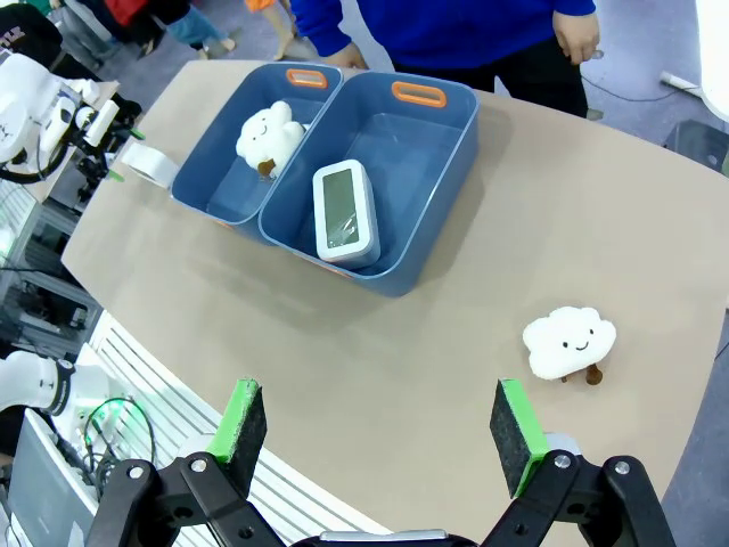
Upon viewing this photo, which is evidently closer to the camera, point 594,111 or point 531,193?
point 531,193

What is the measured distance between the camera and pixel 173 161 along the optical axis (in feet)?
2.462

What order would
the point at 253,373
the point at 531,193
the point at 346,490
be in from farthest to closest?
the point at 253,373 → the point at 531,193 → the point at 346,490

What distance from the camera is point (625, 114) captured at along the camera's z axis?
4.552ft

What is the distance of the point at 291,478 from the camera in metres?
0.622

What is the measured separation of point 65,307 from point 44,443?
132.3 centimetres

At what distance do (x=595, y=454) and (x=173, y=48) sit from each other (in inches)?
149.55

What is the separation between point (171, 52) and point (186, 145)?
2941 mm

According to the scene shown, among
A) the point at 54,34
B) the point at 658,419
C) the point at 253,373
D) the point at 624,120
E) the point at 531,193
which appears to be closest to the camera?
the point at 658,419

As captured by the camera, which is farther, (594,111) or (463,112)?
(594,111)

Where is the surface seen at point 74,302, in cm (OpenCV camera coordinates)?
(-149.9, 10.6, 175.9)

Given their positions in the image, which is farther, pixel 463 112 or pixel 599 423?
pixel 463 112

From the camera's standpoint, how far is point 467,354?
457mm

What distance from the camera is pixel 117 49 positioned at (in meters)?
3.437

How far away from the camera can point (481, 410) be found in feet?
1.417

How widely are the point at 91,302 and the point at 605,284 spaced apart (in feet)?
6.950

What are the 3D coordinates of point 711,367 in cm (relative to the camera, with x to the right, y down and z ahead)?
(40.1, 9.9, 35.1)

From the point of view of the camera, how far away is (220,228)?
0.641m

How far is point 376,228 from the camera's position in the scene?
511 mm

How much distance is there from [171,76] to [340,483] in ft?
10.525

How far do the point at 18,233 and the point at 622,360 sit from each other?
6.915 ft

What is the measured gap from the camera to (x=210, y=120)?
75.8 centimetres

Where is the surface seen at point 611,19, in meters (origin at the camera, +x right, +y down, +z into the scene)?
(1.271, -1.357, 1.556)
